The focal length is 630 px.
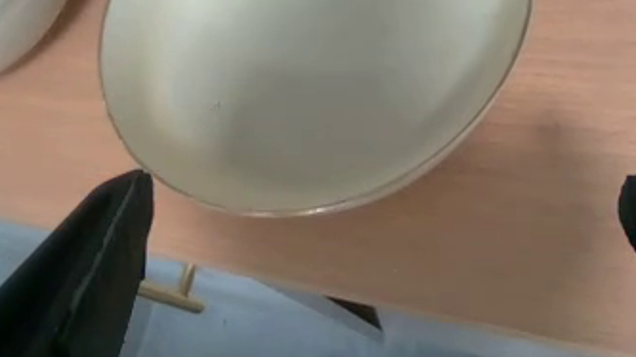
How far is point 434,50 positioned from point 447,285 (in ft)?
0.282

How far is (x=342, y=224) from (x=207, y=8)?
10.4 centimetres

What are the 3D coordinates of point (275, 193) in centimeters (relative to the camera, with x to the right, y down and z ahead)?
(-1.4, 0.5, 21.2)

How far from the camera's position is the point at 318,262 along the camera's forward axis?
0.205m

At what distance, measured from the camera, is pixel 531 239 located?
18.9 centimetres

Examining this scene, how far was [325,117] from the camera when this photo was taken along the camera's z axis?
0.226m

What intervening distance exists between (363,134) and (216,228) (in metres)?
0.061

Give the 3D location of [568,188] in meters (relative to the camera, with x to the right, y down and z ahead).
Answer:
(0.078, 0.003, 0.192)

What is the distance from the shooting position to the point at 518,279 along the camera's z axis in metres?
0.185

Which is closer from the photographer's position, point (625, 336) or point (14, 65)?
point (625, 336)

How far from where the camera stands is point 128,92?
0.731 ft

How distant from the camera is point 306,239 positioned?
209mm

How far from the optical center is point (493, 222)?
0.194 meters

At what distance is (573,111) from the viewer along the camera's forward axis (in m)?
0.201

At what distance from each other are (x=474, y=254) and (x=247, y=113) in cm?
9.8

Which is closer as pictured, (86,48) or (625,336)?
(625,336)

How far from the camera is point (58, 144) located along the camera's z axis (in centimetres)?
25.5

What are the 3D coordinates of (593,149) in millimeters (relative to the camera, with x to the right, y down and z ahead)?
(87, -9, 195)

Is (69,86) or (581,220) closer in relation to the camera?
(581,220)

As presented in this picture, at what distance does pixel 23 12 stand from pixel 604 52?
0.204 m

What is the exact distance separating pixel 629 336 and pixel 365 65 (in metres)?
0.126
